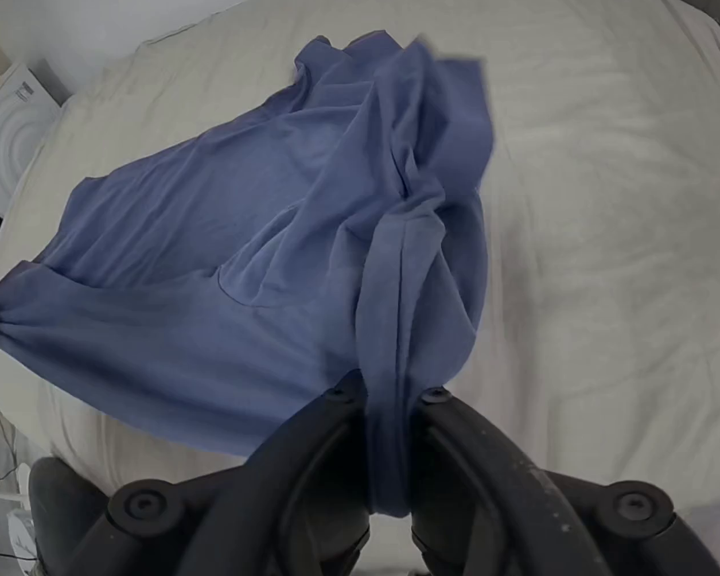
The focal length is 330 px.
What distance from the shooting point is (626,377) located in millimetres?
191

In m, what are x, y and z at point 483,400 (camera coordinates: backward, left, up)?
(-0.220, -0.088, -0.085)

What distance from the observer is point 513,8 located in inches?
13.58

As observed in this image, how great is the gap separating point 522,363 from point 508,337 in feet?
0.07

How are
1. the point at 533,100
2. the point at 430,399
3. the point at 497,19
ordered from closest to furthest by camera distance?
1. the point at 430,399
2. the point at 533,100
3. the point at 497,19

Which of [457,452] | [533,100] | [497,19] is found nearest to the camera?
[457,452]

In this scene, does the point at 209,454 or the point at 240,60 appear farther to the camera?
the point at 240,60

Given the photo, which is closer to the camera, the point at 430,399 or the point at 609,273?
the point at 430,399

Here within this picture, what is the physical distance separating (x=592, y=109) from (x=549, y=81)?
0.06 meters

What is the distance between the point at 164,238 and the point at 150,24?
3.560 ft

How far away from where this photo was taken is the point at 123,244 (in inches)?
13.59

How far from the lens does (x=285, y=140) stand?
1.069 feet

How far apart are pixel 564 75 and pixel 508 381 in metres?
0.35

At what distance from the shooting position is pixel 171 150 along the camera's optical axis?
39.2cm

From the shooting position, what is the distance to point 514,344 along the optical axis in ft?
0.74

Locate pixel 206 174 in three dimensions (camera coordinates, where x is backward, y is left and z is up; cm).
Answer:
(-34.6, 18.5, 12.6)

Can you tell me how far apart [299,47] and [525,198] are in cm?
43.7

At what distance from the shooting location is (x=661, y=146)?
0.22 meters

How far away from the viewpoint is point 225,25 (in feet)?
1.92

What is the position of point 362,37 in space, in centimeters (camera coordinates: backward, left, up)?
(-38.3, 0.6, 36.6)

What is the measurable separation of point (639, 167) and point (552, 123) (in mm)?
105

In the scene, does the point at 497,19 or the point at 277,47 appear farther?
the point at 277,47

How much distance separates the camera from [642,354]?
190mm
